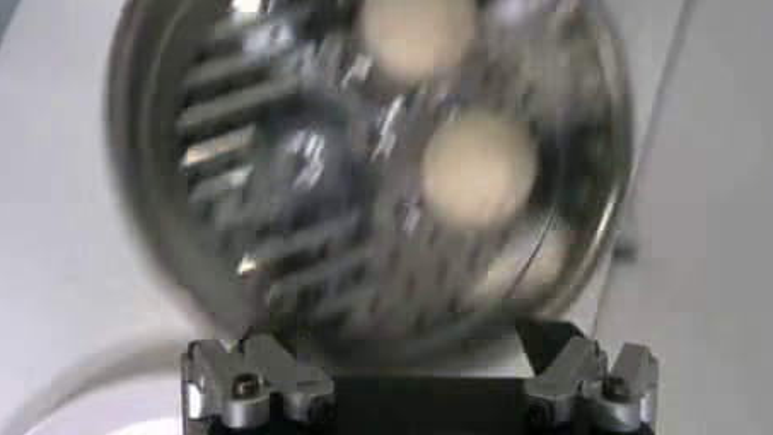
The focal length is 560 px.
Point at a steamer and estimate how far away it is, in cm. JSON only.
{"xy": [226, 132], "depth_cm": 35.9}
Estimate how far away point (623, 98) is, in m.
0.335
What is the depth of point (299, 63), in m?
0.372
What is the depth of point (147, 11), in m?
0.298
